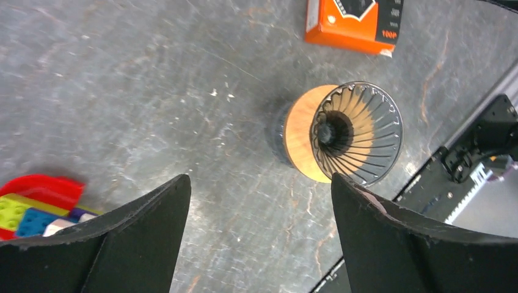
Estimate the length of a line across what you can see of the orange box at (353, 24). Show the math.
Actual size ≈ 14.0 cm
Opposite edges: (307, 20), (398, 28)
Size in pixels = √((398 - 307)² + (28 - 20)²) = 91 px
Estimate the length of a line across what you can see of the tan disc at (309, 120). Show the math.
Actual size ≈ 10.3 cm
Opposite edges: (305, 175), (312, 89)
Size in pixels = √((312 - 305)² + (175 - 89)²) = 86 px
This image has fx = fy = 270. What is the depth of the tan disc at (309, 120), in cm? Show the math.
Distance from the camera = focal length × actual size / size in pixels = 270 × 10.3 / 86 = 32.3 cm
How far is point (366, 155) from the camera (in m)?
0.307
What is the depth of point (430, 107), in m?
0.491
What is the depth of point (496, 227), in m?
0.550
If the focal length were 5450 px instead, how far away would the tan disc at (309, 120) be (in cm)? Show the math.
Distance from the camera = focal length × actual size / size in pixels = 5450 × 10.3 / 86 = 652.7 cm
